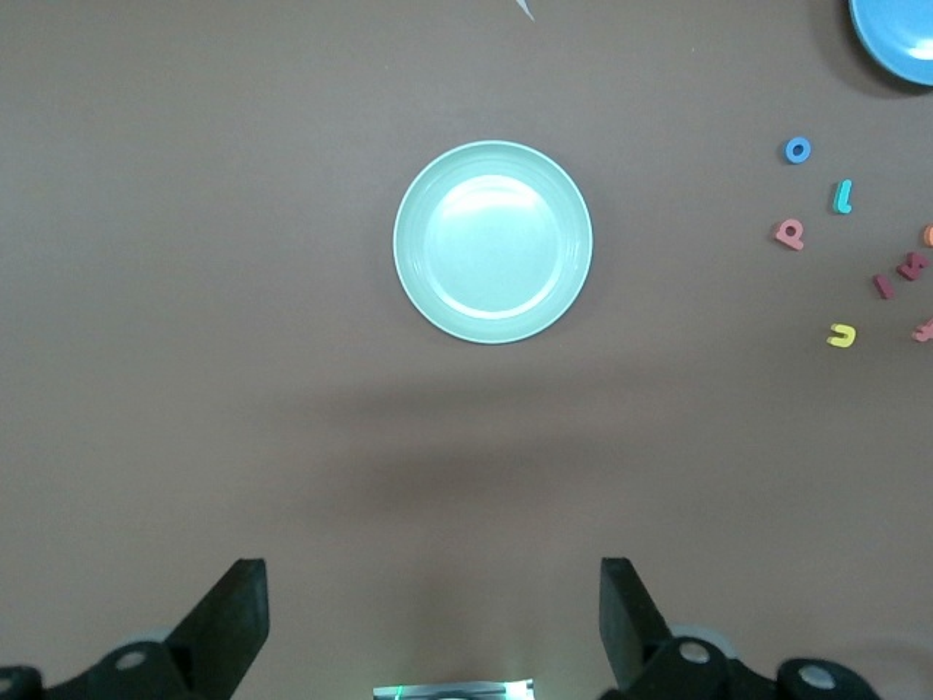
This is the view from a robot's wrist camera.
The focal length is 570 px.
object width the blue plate at x=493, y=229: 19.6 cm
